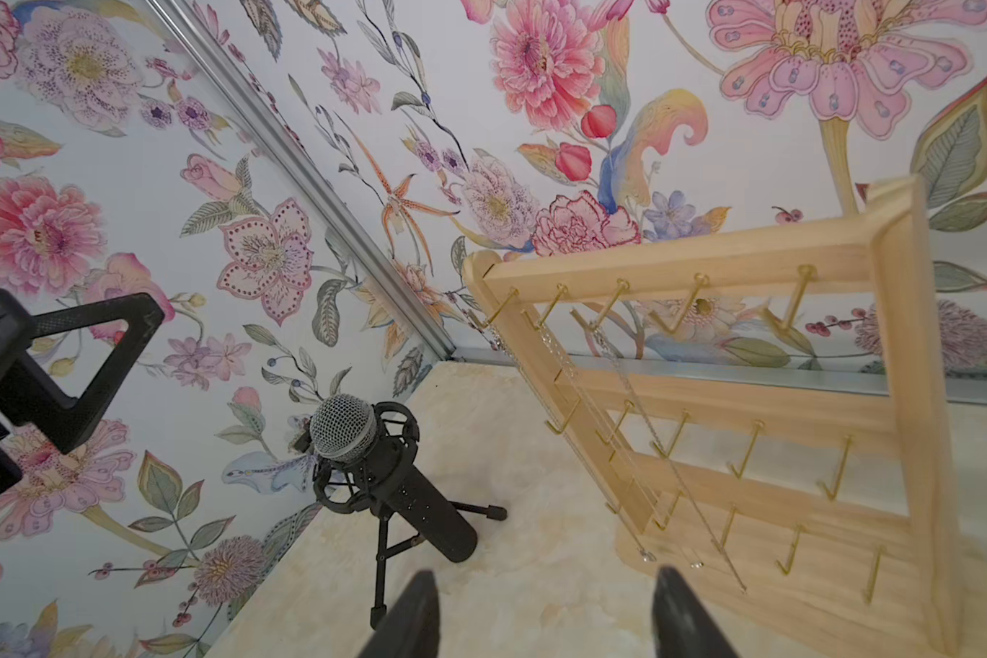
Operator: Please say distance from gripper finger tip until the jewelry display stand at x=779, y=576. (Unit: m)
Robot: ~0.316 m
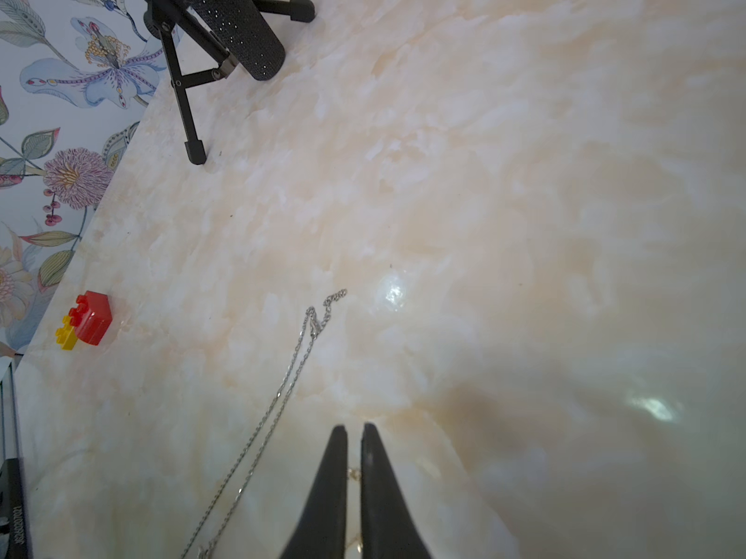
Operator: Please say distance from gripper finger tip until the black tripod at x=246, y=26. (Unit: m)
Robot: ~0.297 m
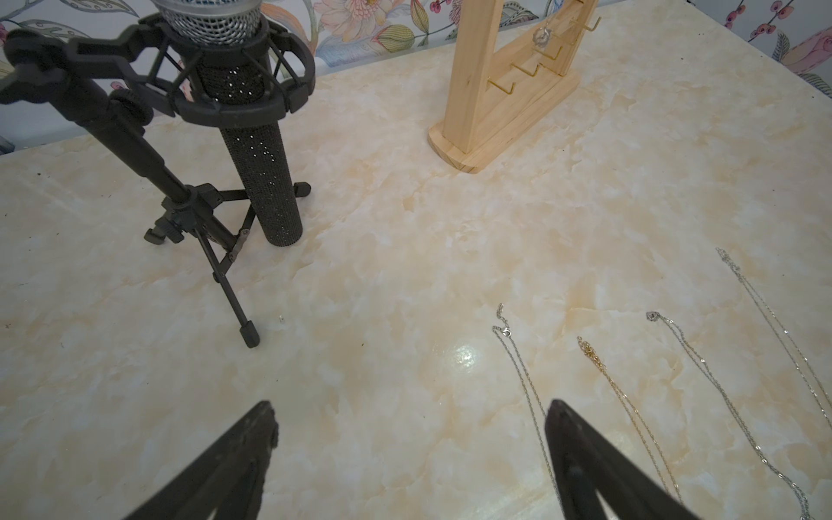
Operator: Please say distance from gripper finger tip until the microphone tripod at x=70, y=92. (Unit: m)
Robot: ~0.217 m
